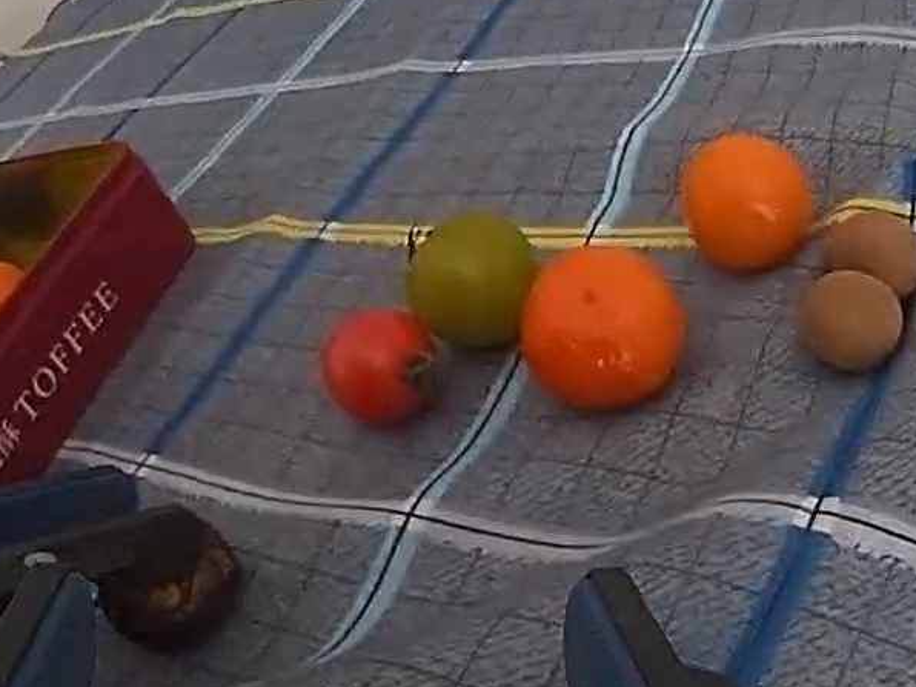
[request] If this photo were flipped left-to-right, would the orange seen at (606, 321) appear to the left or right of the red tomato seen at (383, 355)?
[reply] left
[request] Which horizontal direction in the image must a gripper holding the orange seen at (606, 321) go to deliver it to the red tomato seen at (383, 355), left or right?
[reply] left
